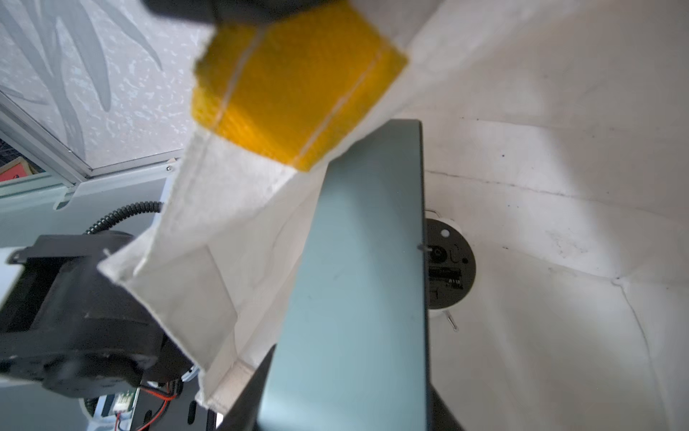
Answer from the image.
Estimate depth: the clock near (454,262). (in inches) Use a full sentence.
The z-distance from the camera to the clock near (454,262) is 8.1 in.
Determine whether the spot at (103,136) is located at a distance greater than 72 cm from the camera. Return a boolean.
False
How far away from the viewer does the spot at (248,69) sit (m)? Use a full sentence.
Looking through the camera, the spot at (248,69) is about 0.051 m away.
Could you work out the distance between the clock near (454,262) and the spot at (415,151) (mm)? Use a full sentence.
The real-world distance between the clock near (454,262) and the spot at (415,151) is approximately 134 mm.
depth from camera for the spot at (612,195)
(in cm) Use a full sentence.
The spot at (612,195) lies at roughly 18.1 cm from the camera.
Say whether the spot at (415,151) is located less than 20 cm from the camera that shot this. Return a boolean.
True
